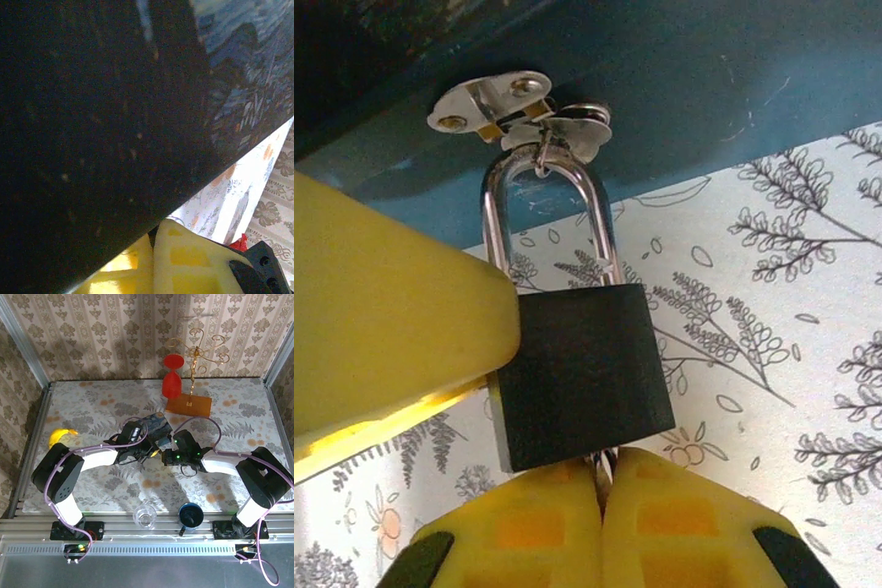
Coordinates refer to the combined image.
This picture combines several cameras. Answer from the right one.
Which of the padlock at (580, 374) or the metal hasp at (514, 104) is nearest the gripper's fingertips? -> padlock
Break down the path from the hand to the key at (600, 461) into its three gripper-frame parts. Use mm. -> 0 left, 10 up, 6 back
